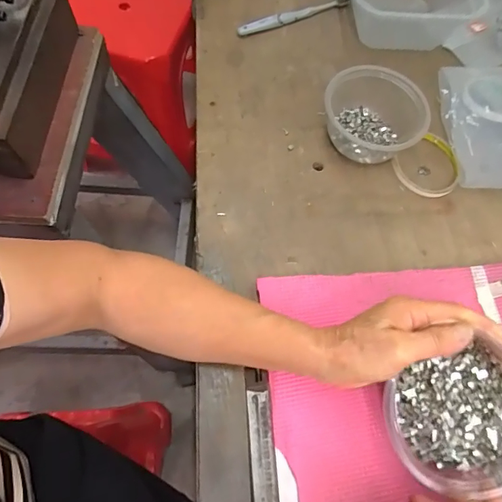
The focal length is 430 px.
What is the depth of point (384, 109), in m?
0.453
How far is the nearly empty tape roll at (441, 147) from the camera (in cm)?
50.1
